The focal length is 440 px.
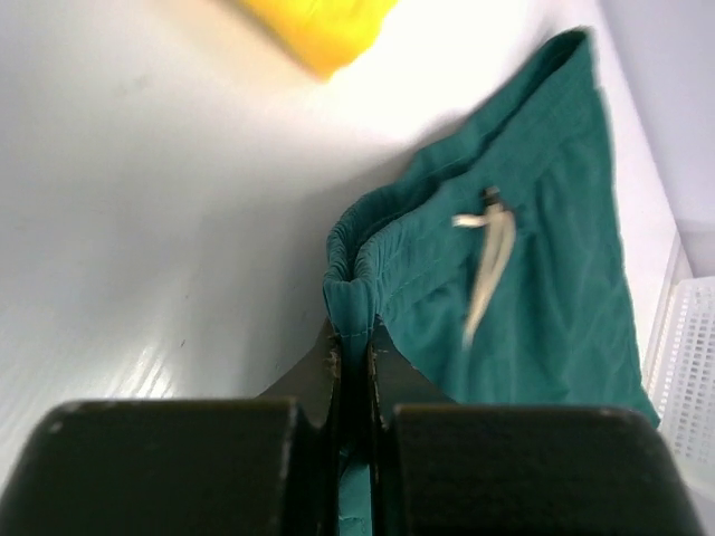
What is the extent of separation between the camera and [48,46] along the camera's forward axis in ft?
0.424

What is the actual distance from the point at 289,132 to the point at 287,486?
172mm

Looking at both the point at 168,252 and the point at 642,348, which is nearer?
the point at 168,252

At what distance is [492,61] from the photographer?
288mm

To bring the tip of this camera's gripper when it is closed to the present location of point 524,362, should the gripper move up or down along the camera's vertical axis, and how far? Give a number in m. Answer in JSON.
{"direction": "down", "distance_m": 0.050}

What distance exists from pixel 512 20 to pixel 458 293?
19.7 cm

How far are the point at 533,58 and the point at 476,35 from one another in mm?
66

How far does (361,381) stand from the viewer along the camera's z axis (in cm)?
9.0

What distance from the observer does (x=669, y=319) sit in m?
0.657

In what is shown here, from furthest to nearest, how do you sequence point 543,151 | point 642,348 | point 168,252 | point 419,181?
point 642,348 > point 543,151 > point 419,181 > point 168,252

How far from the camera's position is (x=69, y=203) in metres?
0.136

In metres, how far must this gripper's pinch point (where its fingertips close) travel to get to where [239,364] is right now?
0.062

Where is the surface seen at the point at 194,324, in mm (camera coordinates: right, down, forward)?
(-64, 22, 167)

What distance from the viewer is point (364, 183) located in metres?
0.220

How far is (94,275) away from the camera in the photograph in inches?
5.62

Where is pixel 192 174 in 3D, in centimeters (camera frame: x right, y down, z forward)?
(-6.2, -3.4, 16.1)

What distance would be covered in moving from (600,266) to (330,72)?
0.302 m

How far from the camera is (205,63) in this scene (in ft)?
0.527

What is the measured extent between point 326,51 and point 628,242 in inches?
18.85

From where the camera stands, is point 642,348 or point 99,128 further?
point 642,348

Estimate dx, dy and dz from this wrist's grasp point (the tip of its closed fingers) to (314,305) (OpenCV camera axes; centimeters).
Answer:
(-2.0, 0.0, 5.5)

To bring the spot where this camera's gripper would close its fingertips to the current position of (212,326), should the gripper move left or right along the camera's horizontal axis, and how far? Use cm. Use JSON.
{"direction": "left", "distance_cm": 5.6}

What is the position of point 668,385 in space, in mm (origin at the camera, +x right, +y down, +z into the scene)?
(440, 169, 616)

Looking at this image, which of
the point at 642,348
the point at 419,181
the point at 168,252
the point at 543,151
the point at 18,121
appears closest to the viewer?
the point at 18,121

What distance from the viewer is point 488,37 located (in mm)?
283

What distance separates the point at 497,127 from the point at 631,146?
0.298 metres

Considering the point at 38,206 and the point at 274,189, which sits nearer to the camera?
the point at 38,206
